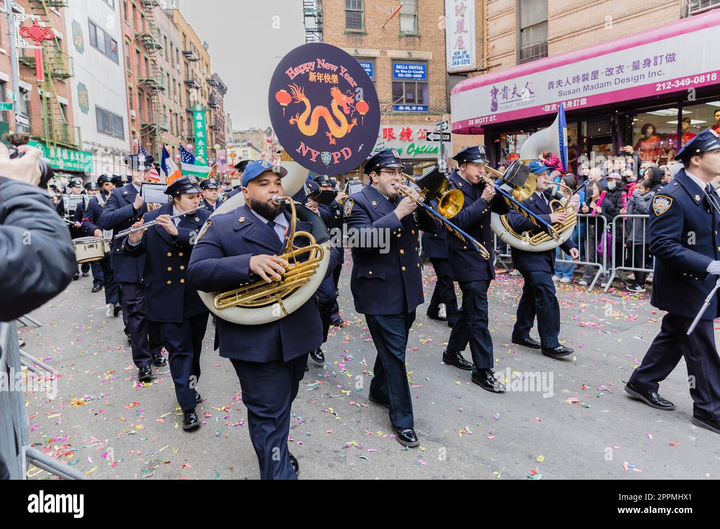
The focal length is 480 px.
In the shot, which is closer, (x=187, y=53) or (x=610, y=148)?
(x=610, y=148)

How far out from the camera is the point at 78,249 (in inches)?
192

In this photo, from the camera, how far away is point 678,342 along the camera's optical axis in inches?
163

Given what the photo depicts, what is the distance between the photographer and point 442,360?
568 centimetres

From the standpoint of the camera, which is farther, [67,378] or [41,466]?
[67,378]

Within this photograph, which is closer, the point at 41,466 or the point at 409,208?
the point at 41,466

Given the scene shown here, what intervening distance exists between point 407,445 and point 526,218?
317cm

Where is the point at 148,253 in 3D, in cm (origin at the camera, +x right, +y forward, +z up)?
(-203, 459, 11)

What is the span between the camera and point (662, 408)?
4316 millimetres

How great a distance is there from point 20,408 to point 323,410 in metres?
2.42

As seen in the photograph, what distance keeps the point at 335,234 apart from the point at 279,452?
177 centimetres

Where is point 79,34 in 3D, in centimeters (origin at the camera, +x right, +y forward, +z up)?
(-1457, 2478, 1198)

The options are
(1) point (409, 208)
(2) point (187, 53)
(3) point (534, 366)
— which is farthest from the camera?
(2) point (187, 53)

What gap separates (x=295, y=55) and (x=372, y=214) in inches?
54.5

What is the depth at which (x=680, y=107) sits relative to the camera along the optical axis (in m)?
11.2

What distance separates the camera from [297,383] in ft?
10.6

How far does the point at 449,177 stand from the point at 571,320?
136 inches

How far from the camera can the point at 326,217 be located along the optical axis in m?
6.89

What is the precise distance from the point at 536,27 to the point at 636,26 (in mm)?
3670

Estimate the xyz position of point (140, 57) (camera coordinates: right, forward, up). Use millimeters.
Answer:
(-16000, 34844, 15151)

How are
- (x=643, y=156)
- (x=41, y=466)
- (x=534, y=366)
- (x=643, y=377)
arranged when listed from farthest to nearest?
(x=643, y=156) → (x=534, y=366) → (x=643, y=377) → (x=41, y=466)

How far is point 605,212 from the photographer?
9086mm

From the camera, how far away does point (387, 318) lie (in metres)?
3.93
